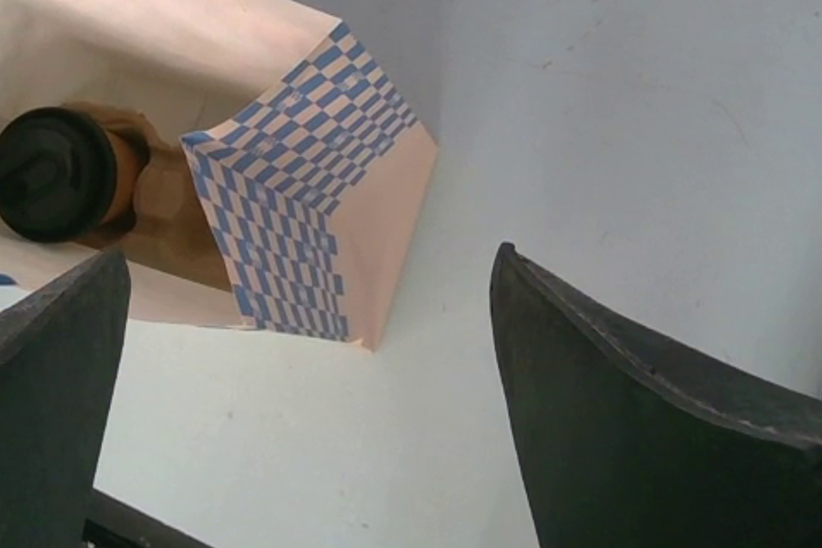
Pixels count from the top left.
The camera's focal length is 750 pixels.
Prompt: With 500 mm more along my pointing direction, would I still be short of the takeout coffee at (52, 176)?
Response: no

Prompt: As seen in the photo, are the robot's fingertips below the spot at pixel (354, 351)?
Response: no

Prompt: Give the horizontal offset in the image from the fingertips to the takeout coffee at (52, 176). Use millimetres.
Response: 164 mm left

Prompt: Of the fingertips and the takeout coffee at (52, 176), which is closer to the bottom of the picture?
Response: the fingertips

